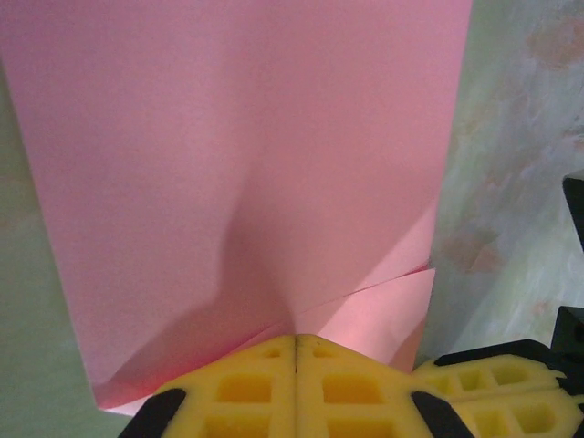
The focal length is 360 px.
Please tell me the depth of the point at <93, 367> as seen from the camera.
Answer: Maybe 0.064 m.
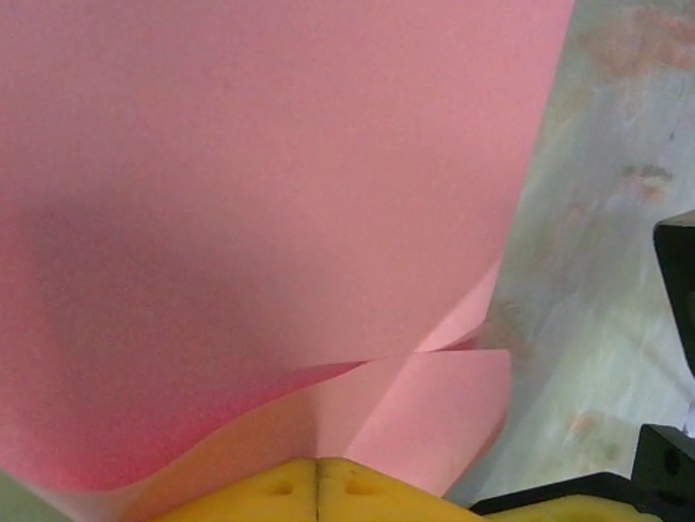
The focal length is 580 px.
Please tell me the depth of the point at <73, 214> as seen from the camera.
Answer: Maybe 0.054 m.
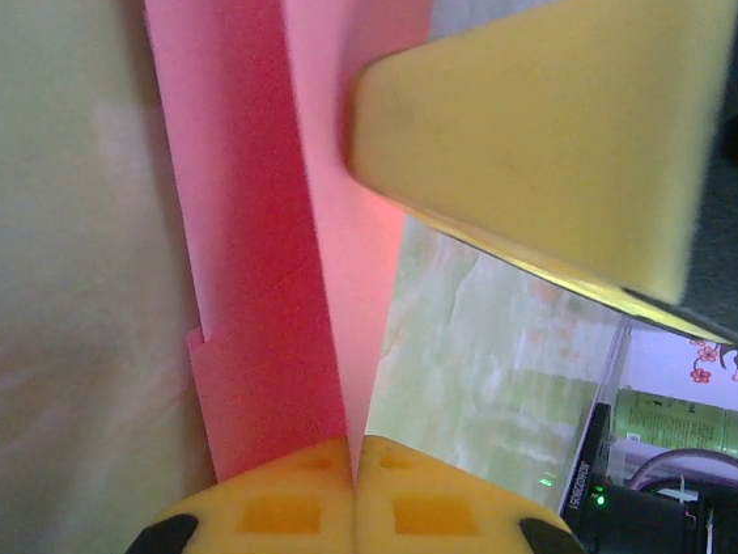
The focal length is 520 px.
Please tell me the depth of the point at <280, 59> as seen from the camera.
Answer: Maybe 0.056 m.
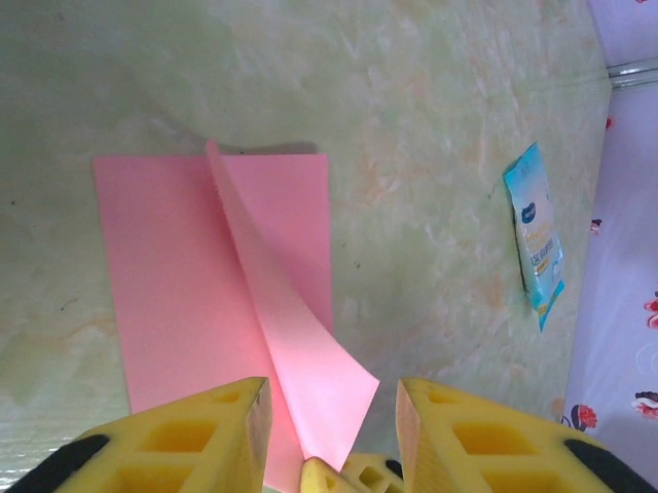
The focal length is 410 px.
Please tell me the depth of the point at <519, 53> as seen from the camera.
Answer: Maybe 0.359 m.
